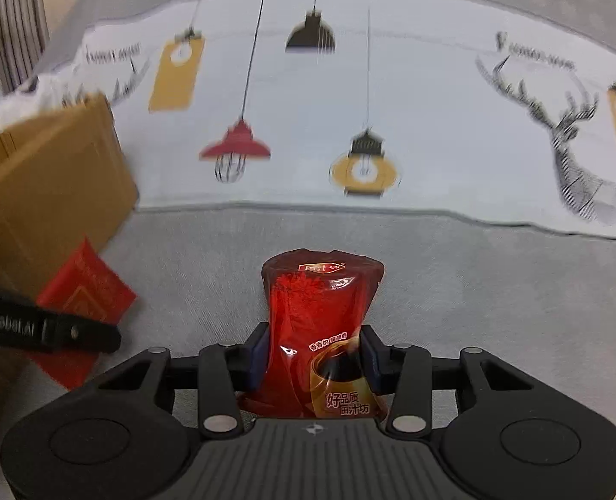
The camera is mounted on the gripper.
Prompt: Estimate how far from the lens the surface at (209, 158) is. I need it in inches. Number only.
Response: 12.5

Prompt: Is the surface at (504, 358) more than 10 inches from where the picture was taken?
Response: no

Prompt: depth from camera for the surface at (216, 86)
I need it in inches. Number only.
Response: 12.9

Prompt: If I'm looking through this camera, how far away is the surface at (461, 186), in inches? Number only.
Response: 10.5

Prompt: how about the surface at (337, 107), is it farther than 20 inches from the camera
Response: no

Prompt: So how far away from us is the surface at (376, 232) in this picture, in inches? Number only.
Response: 9.7

